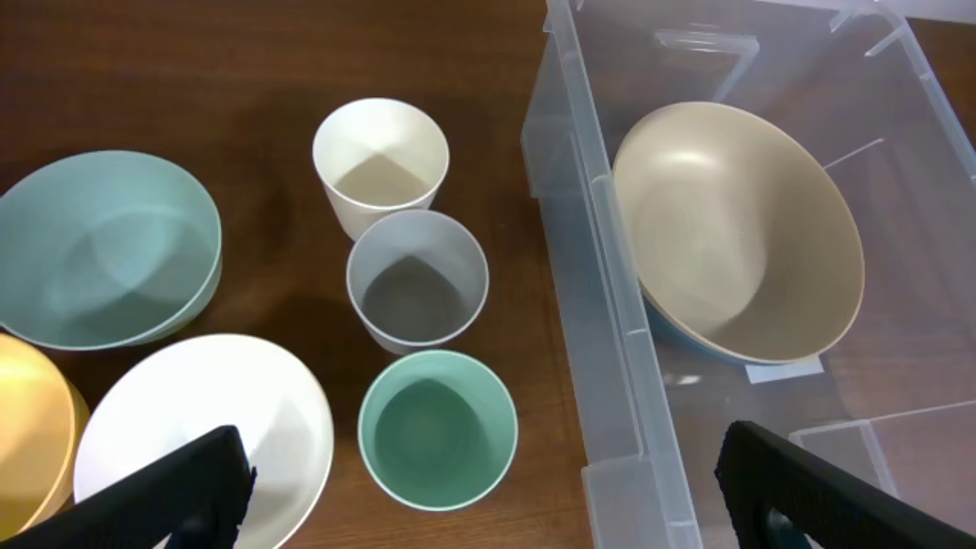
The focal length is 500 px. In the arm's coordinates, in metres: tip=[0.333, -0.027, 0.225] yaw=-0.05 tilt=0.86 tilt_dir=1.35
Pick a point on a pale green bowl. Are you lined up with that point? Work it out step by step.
Pale green bowl: at (99, 243)
Going straight down, the gripper lands at: (414, 469)
Error right in the picture ≈ -0.209 m
Error up in the picture ≈ 0.131 m
Picture right, in the arm's axes = (cos(yaw), sin(yaw)) = (cos(-0.05), sin(-0.05)) = (0.999, -0.050)
Picture up, in the arm's axes = (-sin(yaw), cos(yaw)) = (0.050, 0.999)
Move = error right · picture right + error up · picture up = -0.209 · (0.999, -0.050) + 0.131 · (0.050, 0.999) = (-0.202, 0.141) m
Target = tip + move = (0.333, -0.027) + (-0.202, 0.141) = (0.131, 0.114) m
Length of the move = √((-0.202)² + 0.141²) = 0.246 m
Lined up (within 0.02 m)? 0.246 ≥ 0.02, so no
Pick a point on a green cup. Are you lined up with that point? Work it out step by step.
Green cup: at (438, 427)
Going straight down, the gripper lands at: (414, 469)
Error right in the picture ≈ 0.014 m
Error up in the picture ≈ 0.026 m
Picture right, in the arm's axes = (cos(yaw), sin(yaw)) = (cos(-0.05), sin(-0.05)) = (0.999, -0.050)
Picture up, in the arm's axes = (-sin(yaw), cos(yaw)) = (0.050, 0.999)
Move = error right · picture right + error up · picture up = 0.014 · (0.999, -0.050) + 0.026 · (0.050, 0.999) = (0.015, 0.025) m
Target = tip + move = (0.333, -0.027) + (0.015, 0.025) = (0.348, -0.002) m
Length of the move = √(0.015² + 0.025²) = 0.029 m
Lined up (within 0.02 m)? 0.029 ≥ 0.02, so no
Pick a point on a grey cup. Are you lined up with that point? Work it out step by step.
Grey cup: at (418, 282)
Going straight down, the gripper lands at: (414, 469)
Error right in the picture ≈ -0.005 m
Error up in the picture ≈ 0.122 m
Picture right, in the arm's axes = (cos(yaw), sin(yaw)) = (cos(-0.05), sin(-0.05)) = (0.999, -0.050)
Picture up, in the arm's axes = (-sin(yaw), cos(yaw)) = (0.050, 0.999)
Move = error right · picture right + error up · picture up = -0.005 · (0.999, -0.050) + 0.122 · (0.050, 0.999) = (0.001, 0.122) m
Target = tip + move = (0.333, -0.027) + (0.001, 0.122) = (0.334, 0.095) m
Length of the move = √(0.001² + 0.122²) = 0.122 m
Lined up (within 0.02 m)? 0.122 ≥ 0.02, so no
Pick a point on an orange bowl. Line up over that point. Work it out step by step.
Orange bowl: at (31, 435)
Going straight down, the gripper lands at: (414, 469)
Error right in the picture ≈ -0.211 m
Error up in the picture ≈ 0.014 m
Picture right, in the arm's axes = (cos(yaw), sin(yaw)) = (cos(-0.05), sin(-0.05)) = (0.999, -0.050)
Picture up, in the arm's axes = (-sin(yaw), cos(yaw)) = (0.050, 0.999)
Move = error right · picture right + error up · picture up = -0.211 · (0.999, -0.050) + 0.014 · (0.050, 0.999) = (-0.210, 0.025) m
Target = tip + move = (0.333, -0.027) + (-0.210, 0.025) = (0.123, -0.002) m
Length of the move = √((-0.210)² + 0.025²) = 0.211 m
Lined up already (within 0.02 m)? 0.211 ≥ 0.02, so no
